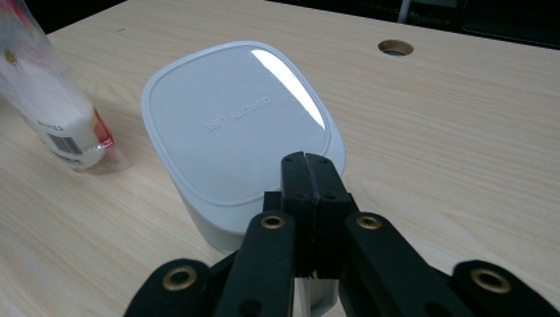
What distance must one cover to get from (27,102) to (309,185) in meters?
0.242

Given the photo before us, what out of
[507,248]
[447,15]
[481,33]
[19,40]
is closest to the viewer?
[19,40]

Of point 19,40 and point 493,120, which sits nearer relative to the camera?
point 19,40

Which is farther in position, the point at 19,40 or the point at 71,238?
the point at 71,238

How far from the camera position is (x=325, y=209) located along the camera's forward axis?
77 mm

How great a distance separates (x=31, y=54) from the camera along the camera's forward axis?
0.190 m

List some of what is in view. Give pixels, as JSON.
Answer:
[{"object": "white lid", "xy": [238, 124]}]

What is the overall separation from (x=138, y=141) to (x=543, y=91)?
0.464 m

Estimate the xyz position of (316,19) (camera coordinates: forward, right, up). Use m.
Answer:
(0.490, 0.063, 0.238)

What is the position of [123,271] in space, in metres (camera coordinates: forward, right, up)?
(0.213, -0.116, -0.085)

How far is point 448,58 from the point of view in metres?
0.389

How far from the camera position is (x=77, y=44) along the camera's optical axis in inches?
18.49

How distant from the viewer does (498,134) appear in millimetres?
291

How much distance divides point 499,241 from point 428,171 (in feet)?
0.249

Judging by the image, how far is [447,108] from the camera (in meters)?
0.320

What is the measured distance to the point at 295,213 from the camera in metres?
0.079

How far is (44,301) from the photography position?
7.92 inches

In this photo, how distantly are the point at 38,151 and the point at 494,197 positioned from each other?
1.458 feet
